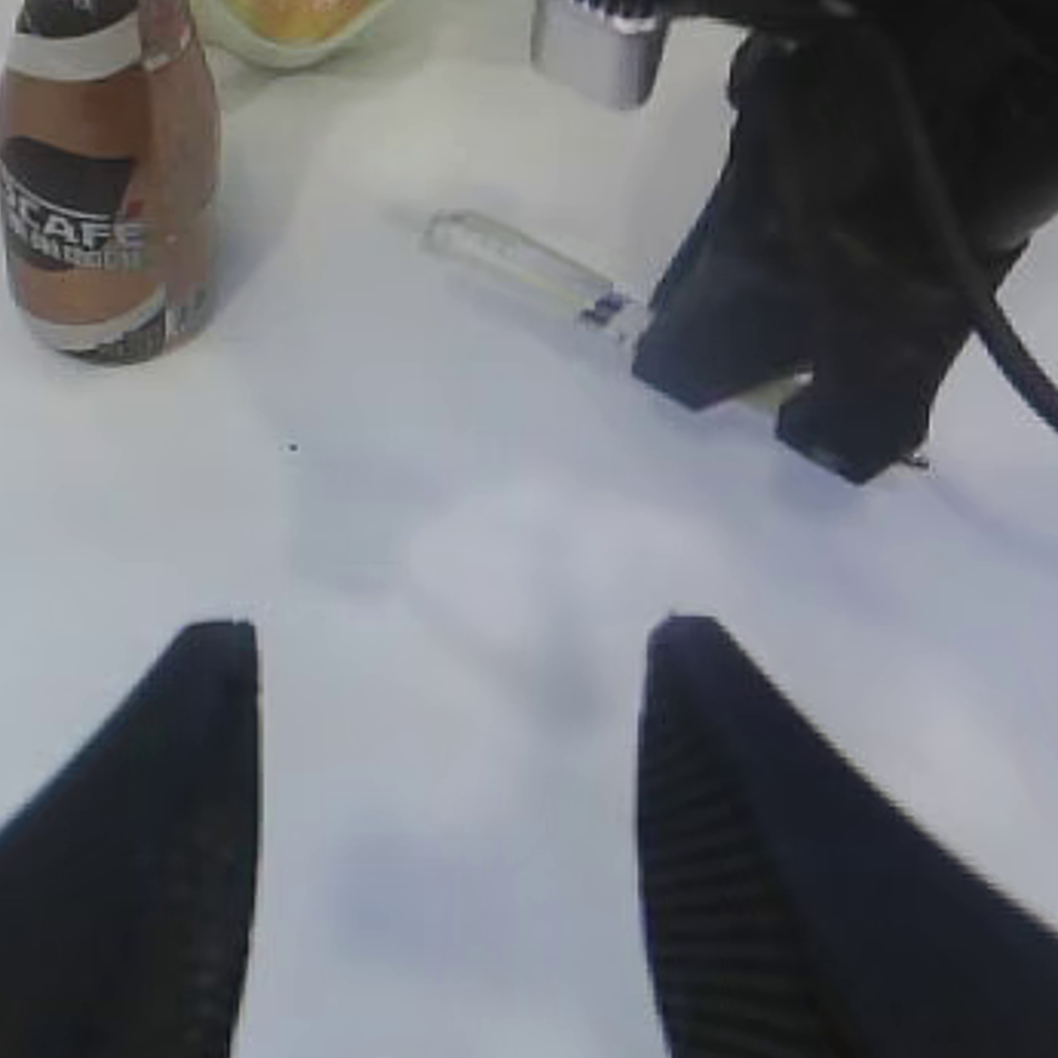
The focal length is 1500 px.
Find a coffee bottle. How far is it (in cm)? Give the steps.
Position in the image: (105, 118)
Edge pixels: (7, 69), (207, 69)
Size in the image = 207 - 7 = 200 px
Real size ~ 4.7 cm
Distance from the camera = focal length * real size / size in the image = 1500 * 4.7 / 200 = 35.2 cm
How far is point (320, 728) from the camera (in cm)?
37.9
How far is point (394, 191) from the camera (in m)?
0.49
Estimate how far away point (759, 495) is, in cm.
43.9
